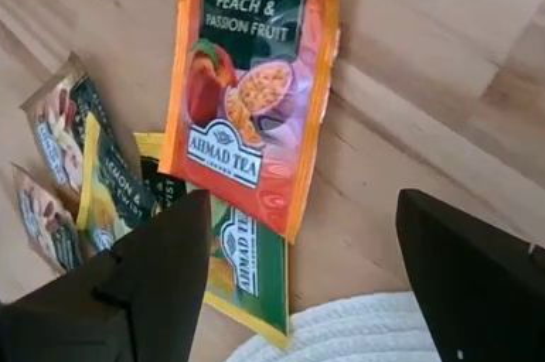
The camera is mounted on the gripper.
Please indicate whether the orange peach tea packet at column 258, row 12 is to the left or right of the robot's gripper in the image. left
For the green packet at column 247, row 294 to end up at the brown packet at column 48, row 219, does it shift right or left? left
Would carrying the brown packet at column 48, row 219 to the green packet at column 247, row 294 move it farther from the camera or closer to the camera? closer
If you start at the green packet at column 247, row 294 and move toward the orange peach tea packet at column 258, row 12 in the picture, do you go down or up? up
Does sliding the orange peach tea packet at column 258, row 12 across to the brown packet at column 48, row 219 bring it closer to the camera or take it farther from the camera? farther
